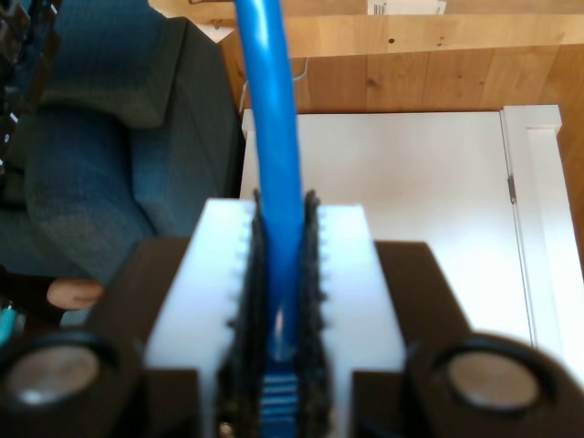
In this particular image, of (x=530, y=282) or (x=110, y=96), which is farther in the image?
(x=530, y=282)

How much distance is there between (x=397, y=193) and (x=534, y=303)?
0.566m

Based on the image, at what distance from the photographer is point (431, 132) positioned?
2.065 meters

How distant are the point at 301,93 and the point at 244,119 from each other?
25.4 cm

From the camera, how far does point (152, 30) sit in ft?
3.982

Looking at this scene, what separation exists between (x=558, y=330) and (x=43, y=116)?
1.473 metres

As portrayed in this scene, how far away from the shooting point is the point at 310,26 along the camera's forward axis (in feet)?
2.343

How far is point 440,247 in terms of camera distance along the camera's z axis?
1.822 meters

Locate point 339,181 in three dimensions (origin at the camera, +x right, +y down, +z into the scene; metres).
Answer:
(0.150, -0.131, 2.021)

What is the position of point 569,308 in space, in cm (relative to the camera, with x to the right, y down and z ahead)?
(80.5, 27.3, 166.3)

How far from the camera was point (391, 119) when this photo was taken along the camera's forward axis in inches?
83.90

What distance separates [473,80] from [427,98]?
0.574 feet

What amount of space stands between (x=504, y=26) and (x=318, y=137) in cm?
146.5

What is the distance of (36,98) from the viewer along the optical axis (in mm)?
524

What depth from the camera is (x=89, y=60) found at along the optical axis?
1.155 m

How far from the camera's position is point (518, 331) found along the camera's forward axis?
164.7 cm

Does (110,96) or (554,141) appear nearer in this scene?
(110,96)

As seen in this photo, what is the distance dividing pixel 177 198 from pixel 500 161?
3.867ft

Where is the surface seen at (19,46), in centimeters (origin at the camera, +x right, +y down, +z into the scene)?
(-25.3, -15.4, 50.6)

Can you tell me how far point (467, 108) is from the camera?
208.7 centimetres

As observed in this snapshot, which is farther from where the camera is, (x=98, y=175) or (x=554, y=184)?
(x=554, y=184)
